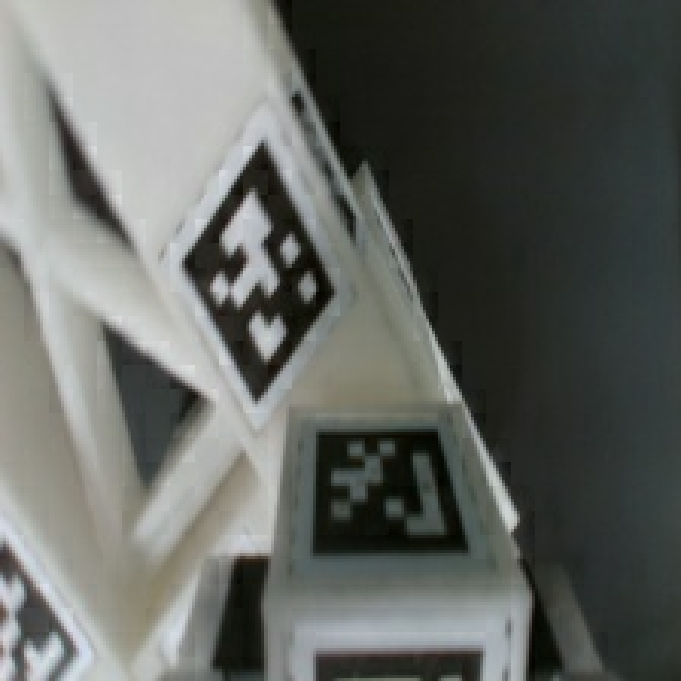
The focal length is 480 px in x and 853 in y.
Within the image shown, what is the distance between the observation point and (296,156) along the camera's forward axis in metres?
0.10

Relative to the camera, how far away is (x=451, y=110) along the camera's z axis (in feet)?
0.59

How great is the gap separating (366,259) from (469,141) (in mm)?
89

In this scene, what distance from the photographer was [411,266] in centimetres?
19.2

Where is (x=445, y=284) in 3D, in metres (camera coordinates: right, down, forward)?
(0.040, -0.012, 0.194)

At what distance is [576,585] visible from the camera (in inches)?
8.75

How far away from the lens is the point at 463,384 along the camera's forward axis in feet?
0.66

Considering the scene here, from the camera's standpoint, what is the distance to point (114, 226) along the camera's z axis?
0.617ft

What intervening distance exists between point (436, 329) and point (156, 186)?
0.12 metres

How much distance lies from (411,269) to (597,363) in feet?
0.27

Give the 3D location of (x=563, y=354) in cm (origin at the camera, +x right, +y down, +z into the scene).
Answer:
(9.1, 0.4, 20.0)

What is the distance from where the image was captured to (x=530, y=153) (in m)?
0.18

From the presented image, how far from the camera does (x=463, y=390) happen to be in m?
0.20

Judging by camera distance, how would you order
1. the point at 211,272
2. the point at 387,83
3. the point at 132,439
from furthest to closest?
the point at 132,439 → the point at 387,83 → the point at 211,272

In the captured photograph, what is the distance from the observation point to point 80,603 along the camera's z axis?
0.376 feet

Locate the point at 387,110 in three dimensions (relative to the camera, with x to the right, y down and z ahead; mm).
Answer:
(16, -47, 180)

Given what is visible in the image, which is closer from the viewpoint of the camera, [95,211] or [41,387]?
[41,387]

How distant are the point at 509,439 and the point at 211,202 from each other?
14.9 centimetres

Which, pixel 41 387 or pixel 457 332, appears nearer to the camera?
pixel 41 387

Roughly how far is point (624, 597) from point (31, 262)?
24.4cm

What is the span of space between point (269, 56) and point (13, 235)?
6.7cm

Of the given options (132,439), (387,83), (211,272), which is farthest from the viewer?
(132,439)
